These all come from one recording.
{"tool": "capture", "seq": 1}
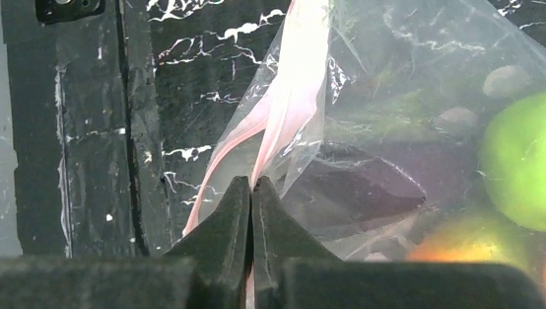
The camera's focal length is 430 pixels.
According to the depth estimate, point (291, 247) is 3 inches from the camera.
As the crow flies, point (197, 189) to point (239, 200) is 10 inches.
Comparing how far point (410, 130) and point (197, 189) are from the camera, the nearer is point (410, 130).
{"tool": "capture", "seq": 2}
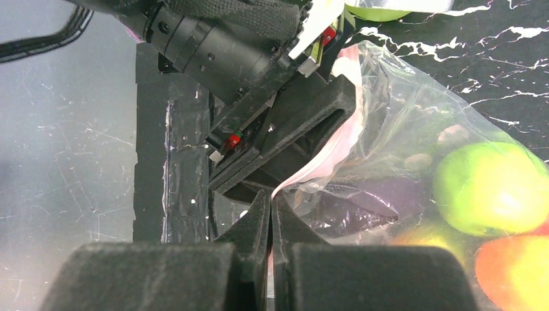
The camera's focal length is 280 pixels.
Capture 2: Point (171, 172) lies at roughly 16 inches from the camera.
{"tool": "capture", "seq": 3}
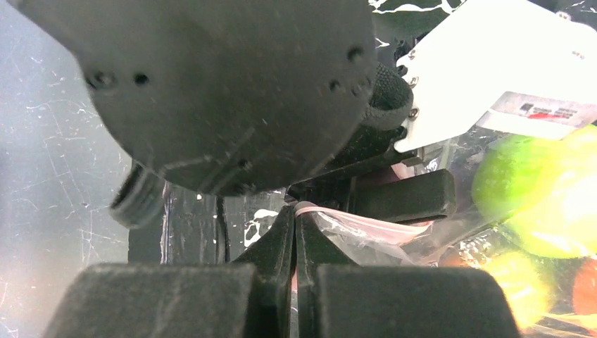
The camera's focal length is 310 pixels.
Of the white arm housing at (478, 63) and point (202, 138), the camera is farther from the white arm housing at (478, 63).
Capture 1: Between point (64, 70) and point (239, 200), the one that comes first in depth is point (239, 200).
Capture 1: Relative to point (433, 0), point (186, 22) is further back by 6 inches.
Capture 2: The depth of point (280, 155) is 6 inches.
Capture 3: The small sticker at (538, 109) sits 4 inches from the camera.
